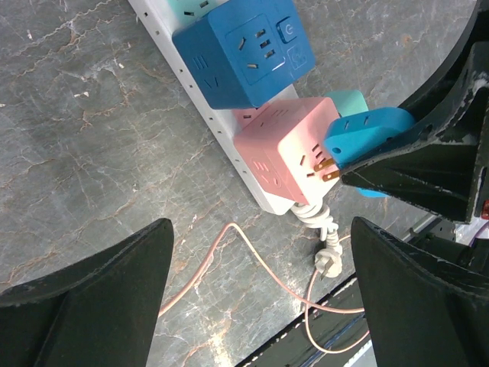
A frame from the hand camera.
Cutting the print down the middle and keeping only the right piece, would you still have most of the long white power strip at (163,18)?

No.

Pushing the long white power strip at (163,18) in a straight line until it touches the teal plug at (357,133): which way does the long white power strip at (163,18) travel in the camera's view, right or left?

Right.

